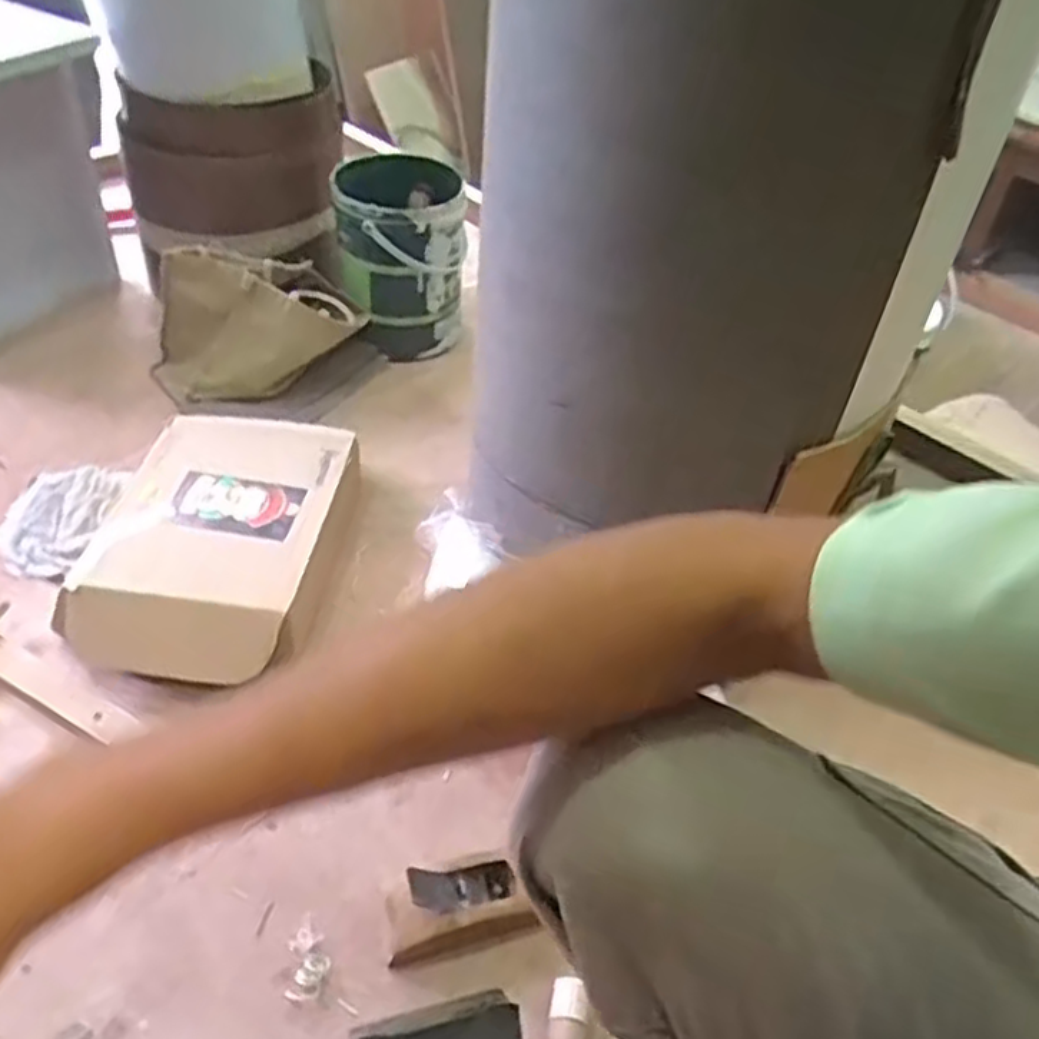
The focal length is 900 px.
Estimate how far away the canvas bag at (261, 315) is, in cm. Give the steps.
Edge pixels: (161, 321), (367, 321)
Physical span ≈ 25.5 cm
Span in pixels = 367 − 161 = 206 px
Distance = focal length × physical span ÷ span in pixels = 900 × 25.5 ÷ 206 = 111.4 cm
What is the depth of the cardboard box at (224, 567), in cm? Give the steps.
Edge pixels: (69, 571), (334, 569)
Physical span ≈ 26.6 cm
Span in pixels = √((334 − 69)² + (571 − 569)²) = 265 px
Distance = focal length × physical span ÷ span in pixels = 900 × 26.6 ÷ 265 = 90.3 cm
